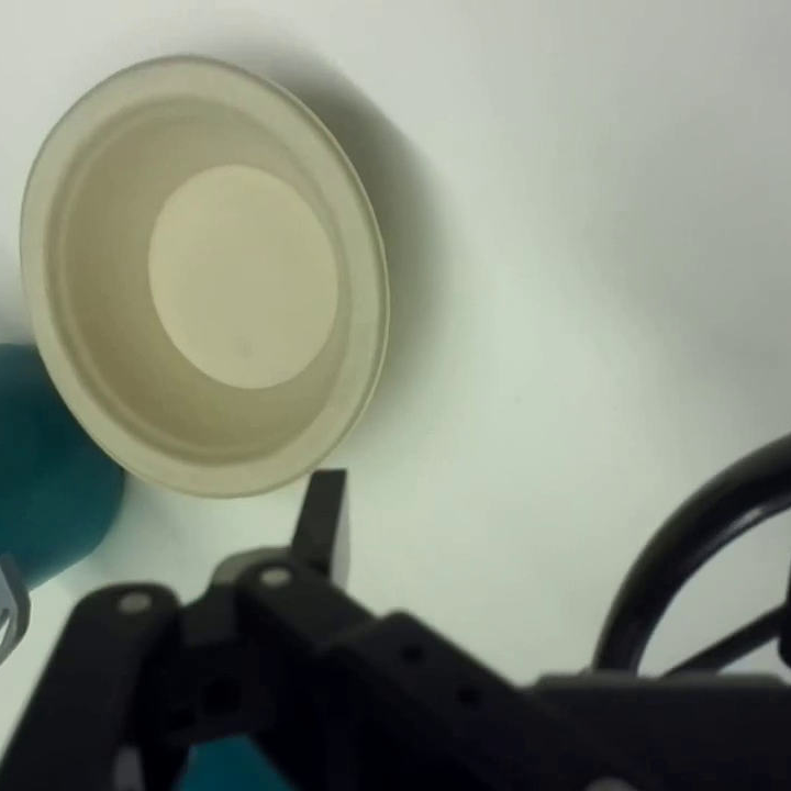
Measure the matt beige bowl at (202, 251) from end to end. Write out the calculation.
Real size ≈ 15.4 cm
Edges: (168, 58), (241, 495)
Apparent size = √((241 - 168)² + (495 - 58)²) = 443 px
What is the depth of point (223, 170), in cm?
31.0
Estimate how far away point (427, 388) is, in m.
0.302
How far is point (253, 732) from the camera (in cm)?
11.7
